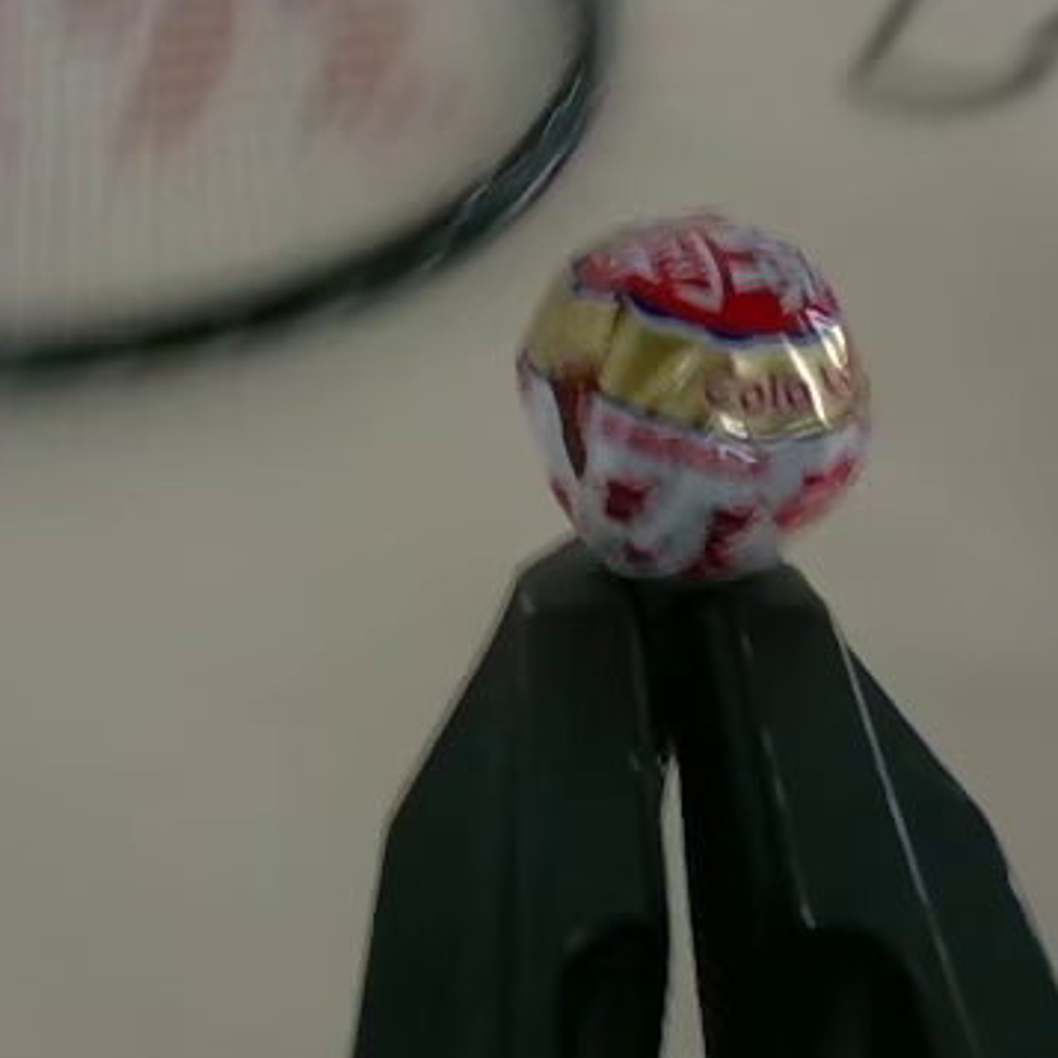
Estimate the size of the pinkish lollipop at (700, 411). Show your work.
Actual size ≈ 2.6 cm
Endpoints: (633, 225), (757, 568)
Size in pixels = sqrt((757 - 633)^2 + (568 - 225)^2) = 365 px
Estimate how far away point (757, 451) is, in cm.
7.6
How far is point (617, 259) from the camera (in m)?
0.081
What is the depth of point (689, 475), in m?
0.077
